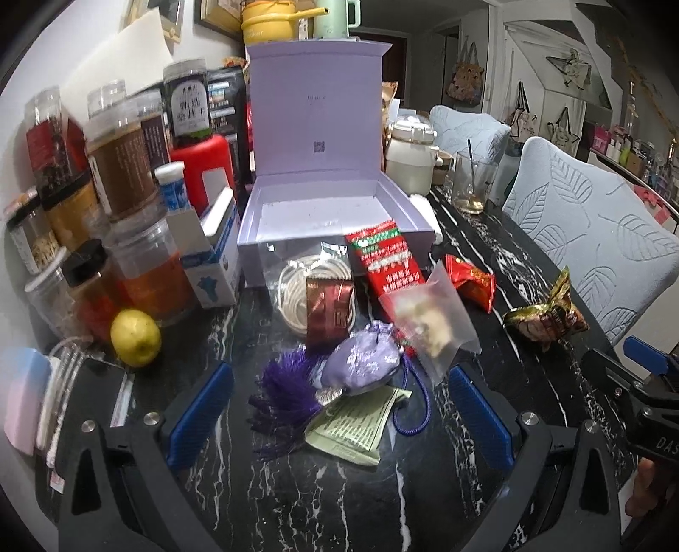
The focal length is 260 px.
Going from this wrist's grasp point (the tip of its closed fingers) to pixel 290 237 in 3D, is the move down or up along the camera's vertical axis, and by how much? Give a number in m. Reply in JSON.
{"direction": "up", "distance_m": 0.085}

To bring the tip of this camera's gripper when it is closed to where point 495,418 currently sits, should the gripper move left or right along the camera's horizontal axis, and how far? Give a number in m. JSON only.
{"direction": "right", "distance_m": 0.051}

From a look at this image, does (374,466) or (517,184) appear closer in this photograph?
(374,466)

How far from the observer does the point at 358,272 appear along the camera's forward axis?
0.941ft

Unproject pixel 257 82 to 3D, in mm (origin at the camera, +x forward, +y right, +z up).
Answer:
(315, -132, 338)

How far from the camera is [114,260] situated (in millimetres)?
177

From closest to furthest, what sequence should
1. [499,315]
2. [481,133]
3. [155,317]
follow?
[155,317]
[499,315]
[481,133]

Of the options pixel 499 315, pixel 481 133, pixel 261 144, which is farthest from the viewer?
pixel 481 133

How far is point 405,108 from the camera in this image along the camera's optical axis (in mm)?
3058

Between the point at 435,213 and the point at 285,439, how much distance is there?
1.409ft

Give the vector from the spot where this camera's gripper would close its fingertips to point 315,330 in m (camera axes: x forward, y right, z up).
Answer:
(0.089, -0.018, -0.002)

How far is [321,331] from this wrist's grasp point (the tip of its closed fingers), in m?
0.09

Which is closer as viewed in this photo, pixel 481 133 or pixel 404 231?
pixel 404 231

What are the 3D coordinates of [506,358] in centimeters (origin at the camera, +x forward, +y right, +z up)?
(21.8, 17.2, -7.2)

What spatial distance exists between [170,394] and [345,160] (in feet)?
1.40

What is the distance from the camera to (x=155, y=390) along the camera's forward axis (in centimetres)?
18.4

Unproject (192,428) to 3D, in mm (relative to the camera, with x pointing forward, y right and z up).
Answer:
(67, -48, -46)

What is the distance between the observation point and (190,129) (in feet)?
0.77

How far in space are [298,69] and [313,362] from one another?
435 mm

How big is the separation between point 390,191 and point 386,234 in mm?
177

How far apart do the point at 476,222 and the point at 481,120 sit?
1.657 feet

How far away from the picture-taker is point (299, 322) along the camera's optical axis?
0.23 m

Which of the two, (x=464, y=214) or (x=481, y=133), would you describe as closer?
(x=464, y=214)

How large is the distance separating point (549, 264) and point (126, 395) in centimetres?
61.7

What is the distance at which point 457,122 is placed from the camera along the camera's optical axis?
71.3cm

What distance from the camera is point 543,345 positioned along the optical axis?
22.0cm

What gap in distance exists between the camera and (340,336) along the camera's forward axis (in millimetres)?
223
